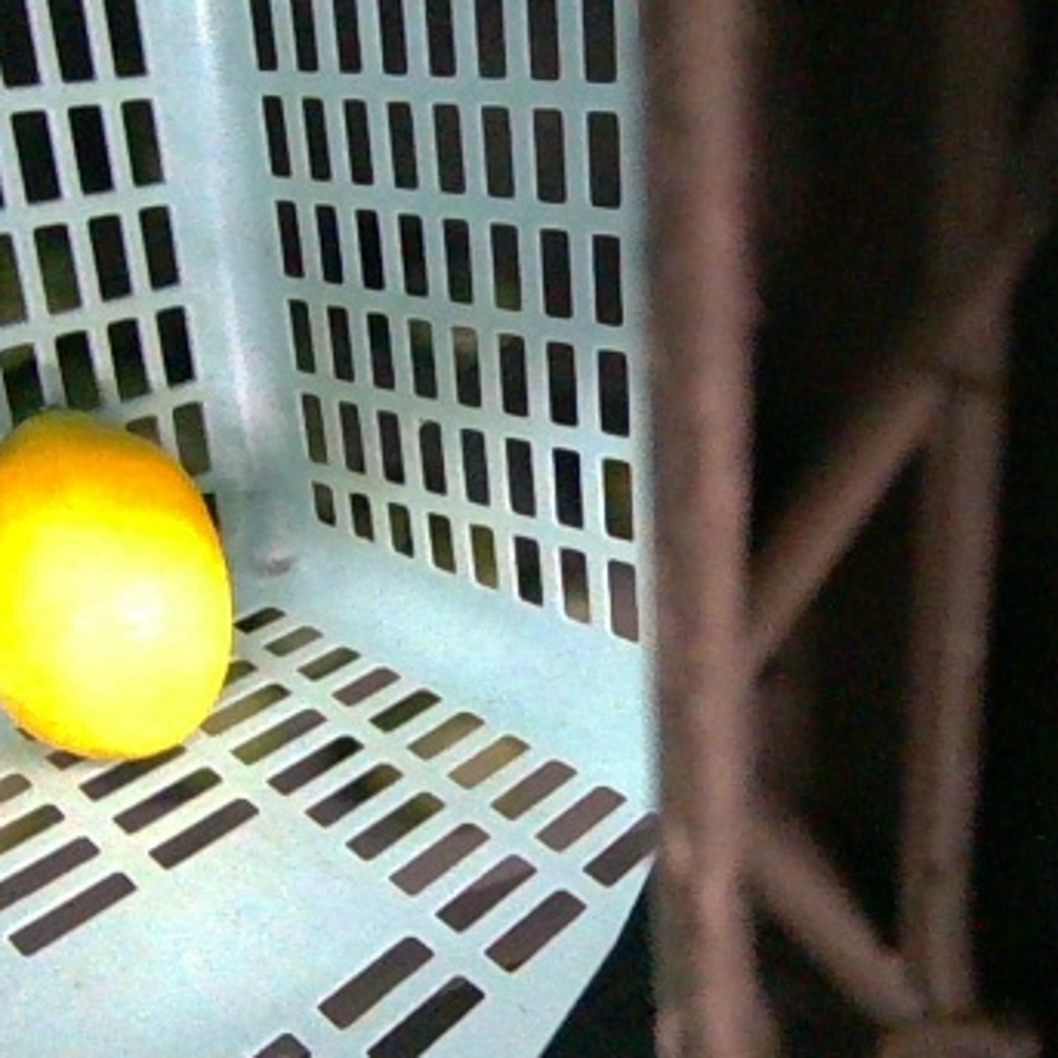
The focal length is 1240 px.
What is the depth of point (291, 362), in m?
0.340
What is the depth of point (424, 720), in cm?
31.1
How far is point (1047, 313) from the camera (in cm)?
6.6
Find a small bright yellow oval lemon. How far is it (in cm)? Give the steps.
Pixel: (94, 587)
Opposite edges: (94, 414), (94, 757)
Size in pixels = 757 - 414 = 343 px
True size ≈ 7.9 cm
Distance = focal length × true size / size in pixels = 1240 × 7.9 / 343 = 28.6 cm
